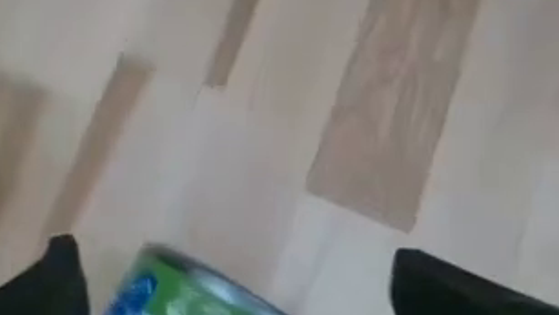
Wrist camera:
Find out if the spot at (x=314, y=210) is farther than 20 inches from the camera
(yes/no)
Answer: no
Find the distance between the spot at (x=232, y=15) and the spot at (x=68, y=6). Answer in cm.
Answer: roughly 6.9 centimetres
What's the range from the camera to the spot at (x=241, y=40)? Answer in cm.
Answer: roughly 24.8 centimetres
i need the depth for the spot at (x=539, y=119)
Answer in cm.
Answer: roughly 26.7 centimetres
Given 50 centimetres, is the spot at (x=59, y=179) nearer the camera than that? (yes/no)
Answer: yes
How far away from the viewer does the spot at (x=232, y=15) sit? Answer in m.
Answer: roughly 0.250 metres
